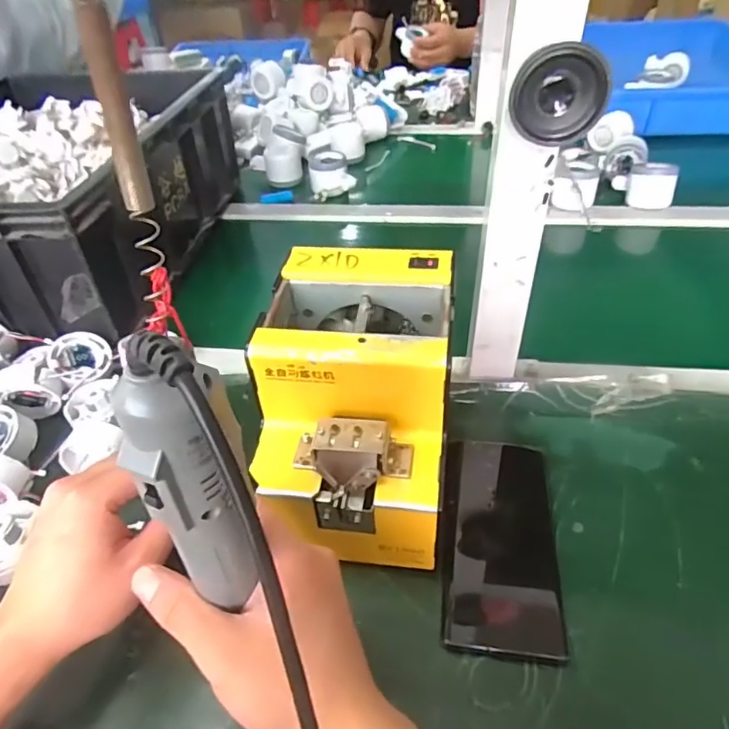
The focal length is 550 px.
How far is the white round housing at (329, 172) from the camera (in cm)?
85.6
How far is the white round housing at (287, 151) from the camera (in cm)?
92.1
